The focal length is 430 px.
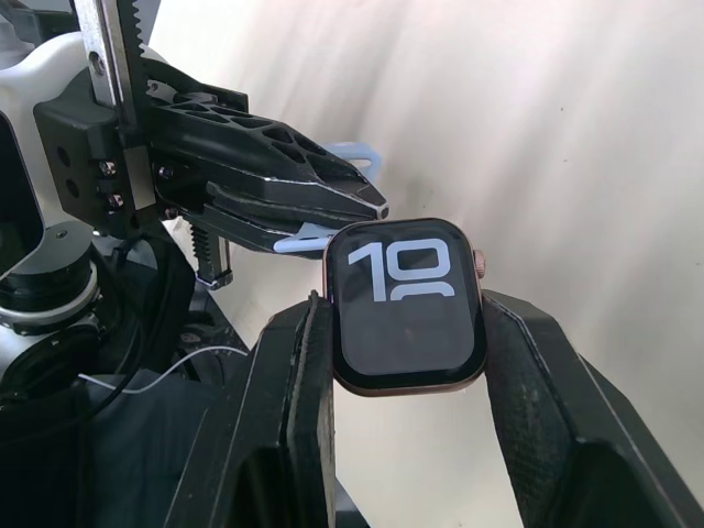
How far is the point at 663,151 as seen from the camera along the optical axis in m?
0.13

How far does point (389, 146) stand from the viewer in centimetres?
21.4

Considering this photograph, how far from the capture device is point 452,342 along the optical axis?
0.09m

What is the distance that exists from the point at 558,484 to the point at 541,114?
13.5 cm

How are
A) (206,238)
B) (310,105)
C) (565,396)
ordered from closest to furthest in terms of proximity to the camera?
1. (565,396)
2. (206,238)
3. (310,105)

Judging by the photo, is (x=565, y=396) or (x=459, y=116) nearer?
(x=565, y=396)

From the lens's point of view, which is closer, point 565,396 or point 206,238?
point 565,396

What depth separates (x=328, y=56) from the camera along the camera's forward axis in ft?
0.89

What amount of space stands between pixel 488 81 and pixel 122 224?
0.484 ft

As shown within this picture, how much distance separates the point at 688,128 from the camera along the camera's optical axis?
0.12m

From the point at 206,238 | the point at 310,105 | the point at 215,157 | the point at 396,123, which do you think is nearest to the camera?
the point at 215,157

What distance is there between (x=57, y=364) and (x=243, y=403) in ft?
1.02

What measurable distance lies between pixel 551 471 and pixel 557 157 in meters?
0.12

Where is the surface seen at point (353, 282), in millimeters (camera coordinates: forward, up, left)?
(97, -4, 0)

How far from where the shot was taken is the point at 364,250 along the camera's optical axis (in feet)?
0.33

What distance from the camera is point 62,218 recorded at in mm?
139

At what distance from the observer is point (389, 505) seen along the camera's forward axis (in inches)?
6.85

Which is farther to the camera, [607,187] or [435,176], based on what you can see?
[435,176]

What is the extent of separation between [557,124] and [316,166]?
0.09m

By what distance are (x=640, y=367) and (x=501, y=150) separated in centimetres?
9.0

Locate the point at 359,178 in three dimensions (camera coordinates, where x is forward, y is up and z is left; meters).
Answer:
(0.115, 0.022, -0.002)

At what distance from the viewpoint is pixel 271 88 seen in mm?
320

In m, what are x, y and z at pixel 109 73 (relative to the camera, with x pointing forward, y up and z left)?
(0.108, 0.048, 0.061)
